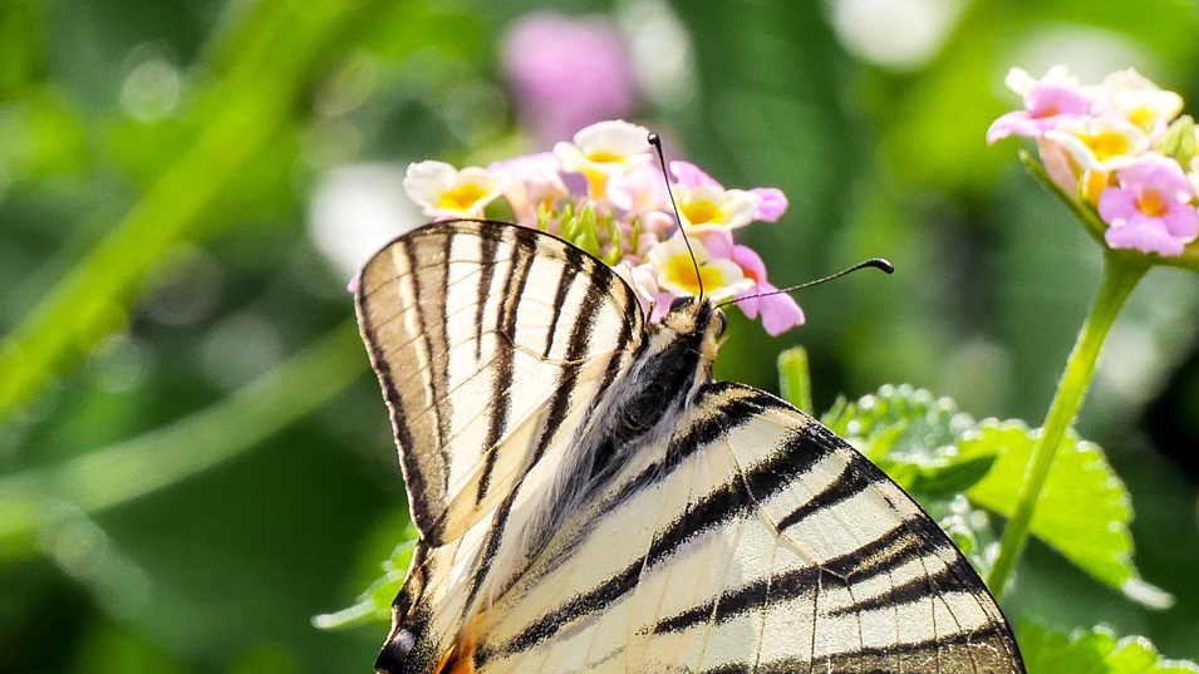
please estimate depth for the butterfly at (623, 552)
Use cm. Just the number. 22.9
